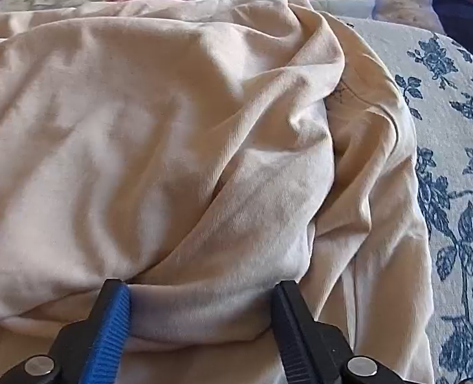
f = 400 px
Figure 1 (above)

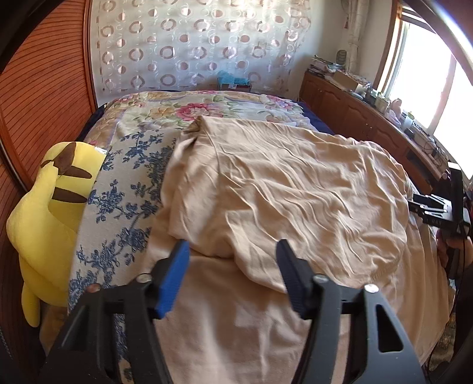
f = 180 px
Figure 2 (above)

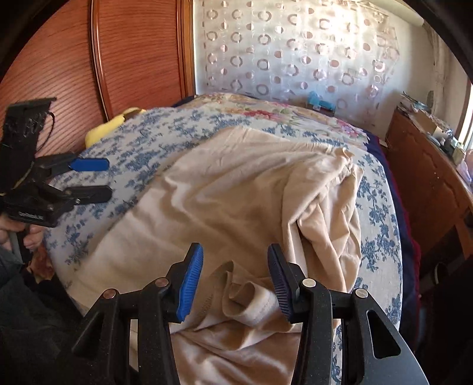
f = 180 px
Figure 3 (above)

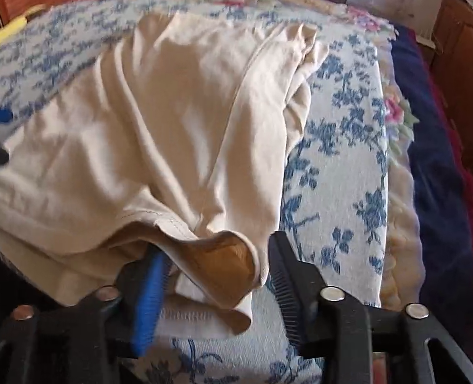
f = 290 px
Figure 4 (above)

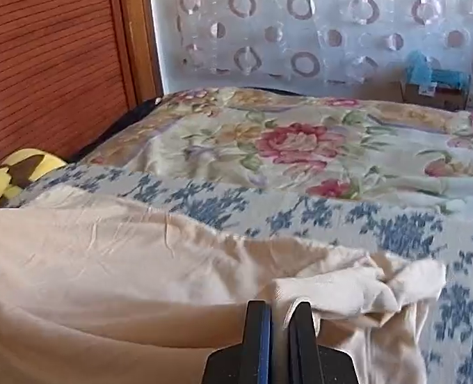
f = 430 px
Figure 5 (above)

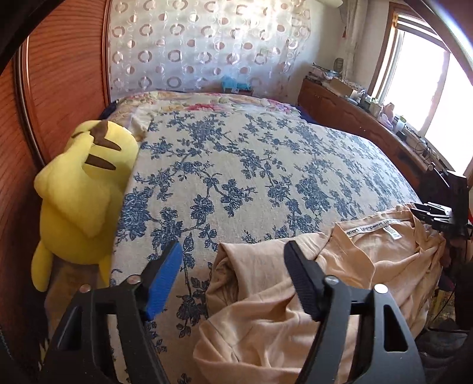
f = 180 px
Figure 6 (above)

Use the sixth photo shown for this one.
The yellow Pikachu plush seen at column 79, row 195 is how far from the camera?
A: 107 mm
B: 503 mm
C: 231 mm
C: 231 mm
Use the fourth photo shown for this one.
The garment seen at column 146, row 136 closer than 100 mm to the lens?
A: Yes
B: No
B: No
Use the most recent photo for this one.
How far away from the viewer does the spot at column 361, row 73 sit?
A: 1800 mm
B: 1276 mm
B: 1276 mm
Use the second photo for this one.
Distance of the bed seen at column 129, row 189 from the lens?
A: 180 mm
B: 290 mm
A: 180 mm
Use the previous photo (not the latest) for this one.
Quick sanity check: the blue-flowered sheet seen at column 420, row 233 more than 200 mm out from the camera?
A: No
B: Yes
B: Yes
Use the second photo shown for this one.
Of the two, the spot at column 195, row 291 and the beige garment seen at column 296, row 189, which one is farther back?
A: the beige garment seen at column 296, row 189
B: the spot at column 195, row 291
A: the beige garment seen at column 296, row 189
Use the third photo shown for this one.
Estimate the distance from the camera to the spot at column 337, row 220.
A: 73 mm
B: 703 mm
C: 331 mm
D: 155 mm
D: 155 mm
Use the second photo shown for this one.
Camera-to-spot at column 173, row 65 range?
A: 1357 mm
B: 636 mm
A: 1357 mm
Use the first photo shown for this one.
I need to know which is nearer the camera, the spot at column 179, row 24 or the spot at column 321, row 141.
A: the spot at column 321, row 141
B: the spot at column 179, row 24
A: the spot at column 321, row 141
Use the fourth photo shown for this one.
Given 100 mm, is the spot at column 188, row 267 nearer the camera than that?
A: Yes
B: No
B: No
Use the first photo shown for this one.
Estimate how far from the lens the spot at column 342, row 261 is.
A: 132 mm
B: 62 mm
A: 132 mm
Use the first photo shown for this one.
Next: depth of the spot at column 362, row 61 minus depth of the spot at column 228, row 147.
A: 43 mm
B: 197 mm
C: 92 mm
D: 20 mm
A: 43 mm
